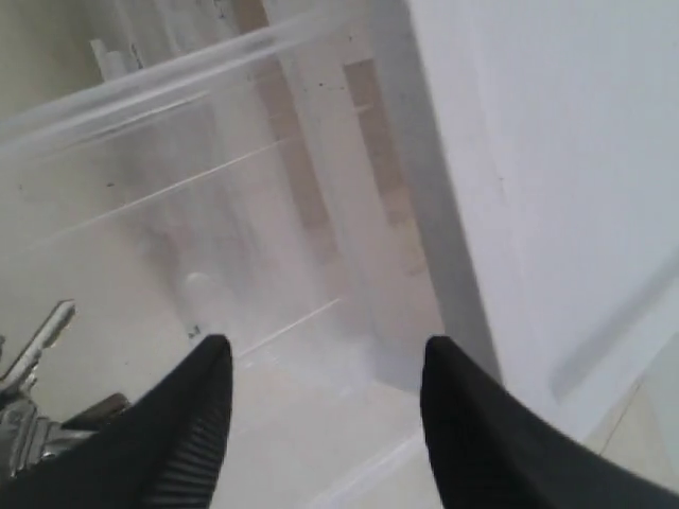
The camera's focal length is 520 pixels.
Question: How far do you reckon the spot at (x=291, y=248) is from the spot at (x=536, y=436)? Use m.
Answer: Roughly 0.316 m in a straight line.

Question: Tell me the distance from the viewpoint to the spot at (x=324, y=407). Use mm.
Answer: 403 mm.

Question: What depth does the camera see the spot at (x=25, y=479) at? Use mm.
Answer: The camera is 64 mm from the spot at (x=25, y=479).

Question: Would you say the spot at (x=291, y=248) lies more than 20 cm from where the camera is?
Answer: yep

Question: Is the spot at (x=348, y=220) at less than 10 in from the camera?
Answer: nope

